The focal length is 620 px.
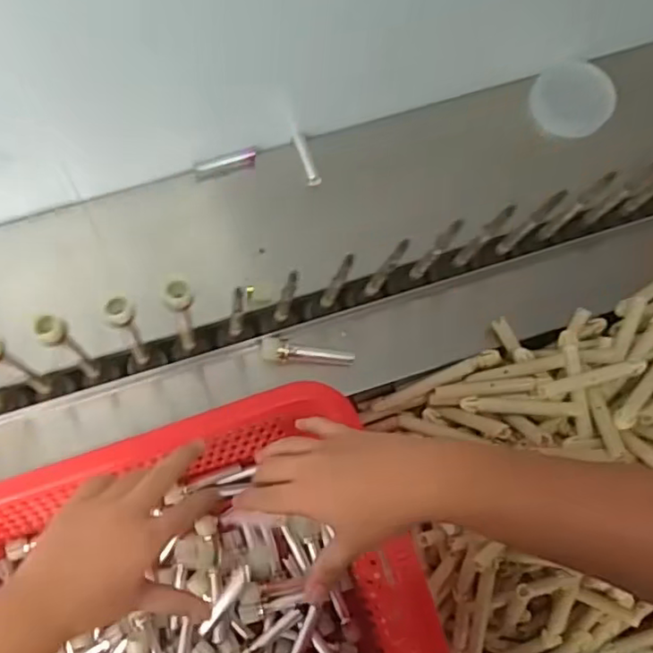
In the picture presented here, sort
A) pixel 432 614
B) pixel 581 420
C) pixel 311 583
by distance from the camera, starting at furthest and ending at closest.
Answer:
pixel 581 420
pixel 432 614
pixel 311 583

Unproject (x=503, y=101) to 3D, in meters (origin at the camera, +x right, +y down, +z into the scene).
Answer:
(0.200, -0.258, 0.795)

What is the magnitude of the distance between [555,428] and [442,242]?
8.59 inches

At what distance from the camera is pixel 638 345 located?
67.0 cm

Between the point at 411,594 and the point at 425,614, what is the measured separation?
2.1 centimetres

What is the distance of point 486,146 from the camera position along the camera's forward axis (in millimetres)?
808

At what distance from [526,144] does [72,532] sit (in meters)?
0.681

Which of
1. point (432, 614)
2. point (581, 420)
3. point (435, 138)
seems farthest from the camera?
point (435, 138)

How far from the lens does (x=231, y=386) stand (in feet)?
2.410

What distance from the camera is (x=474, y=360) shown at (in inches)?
26.58

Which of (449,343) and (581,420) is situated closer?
(581,420)

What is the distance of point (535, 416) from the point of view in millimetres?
656

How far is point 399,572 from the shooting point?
56.3cm

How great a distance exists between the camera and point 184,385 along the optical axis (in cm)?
69.9

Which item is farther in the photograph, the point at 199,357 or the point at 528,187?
the point at 528,187

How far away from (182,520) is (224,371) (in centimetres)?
32.4

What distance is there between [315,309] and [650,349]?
0.334 meters

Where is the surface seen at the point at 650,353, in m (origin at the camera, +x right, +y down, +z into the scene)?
(0.320, 0.032, 0.672)

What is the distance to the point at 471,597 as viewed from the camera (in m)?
0.630

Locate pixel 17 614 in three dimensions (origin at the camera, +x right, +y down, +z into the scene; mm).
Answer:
(-178, 166, 325)

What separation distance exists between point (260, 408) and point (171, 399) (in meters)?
0.153

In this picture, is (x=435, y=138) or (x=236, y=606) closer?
(x=236, y=606)

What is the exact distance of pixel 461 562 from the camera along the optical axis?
24.98 inches
